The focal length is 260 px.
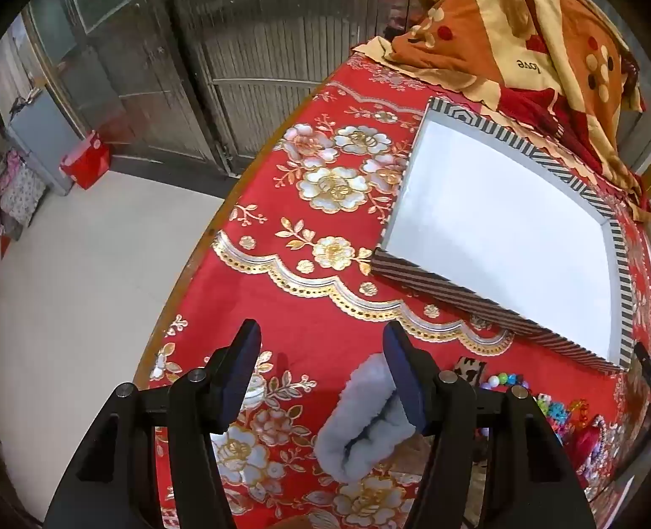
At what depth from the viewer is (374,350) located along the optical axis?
0.173 meters

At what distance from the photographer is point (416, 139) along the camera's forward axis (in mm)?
211

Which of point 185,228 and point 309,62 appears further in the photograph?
point 185,228

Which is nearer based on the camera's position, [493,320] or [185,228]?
[493,320]

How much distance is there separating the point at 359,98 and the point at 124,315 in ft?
4.549

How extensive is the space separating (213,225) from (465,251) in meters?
0.219

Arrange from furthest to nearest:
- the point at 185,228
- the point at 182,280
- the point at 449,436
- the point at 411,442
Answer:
the point at 185,228
the point at 182,280
the point at 411,442
the point at 449,436

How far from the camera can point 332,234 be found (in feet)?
0.689

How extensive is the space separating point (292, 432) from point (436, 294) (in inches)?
5.55

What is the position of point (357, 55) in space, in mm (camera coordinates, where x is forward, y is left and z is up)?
(344, -59, 364)

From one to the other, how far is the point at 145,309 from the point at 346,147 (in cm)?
125.1

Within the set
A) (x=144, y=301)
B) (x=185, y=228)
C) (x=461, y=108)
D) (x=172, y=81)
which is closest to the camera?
(x=461, y=108)

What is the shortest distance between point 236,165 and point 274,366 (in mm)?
1289

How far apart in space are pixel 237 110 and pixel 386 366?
1111mm

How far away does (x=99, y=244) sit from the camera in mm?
1180

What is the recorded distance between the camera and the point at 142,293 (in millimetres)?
1073

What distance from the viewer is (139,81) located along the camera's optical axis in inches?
28.72

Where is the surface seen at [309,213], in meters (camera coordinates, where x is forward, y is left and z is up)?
(0.217, 0.014, 0.043)

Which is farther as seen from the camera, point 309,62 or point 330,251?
point 309,62

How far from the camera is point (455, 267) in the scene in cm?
19.4

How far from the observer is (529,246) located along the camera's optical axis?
201 mm

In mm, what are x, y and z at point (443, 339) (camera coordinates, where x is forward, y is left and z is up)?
(174, -88, -56)

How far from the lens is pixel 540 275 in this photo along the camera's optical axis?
0.621 feet
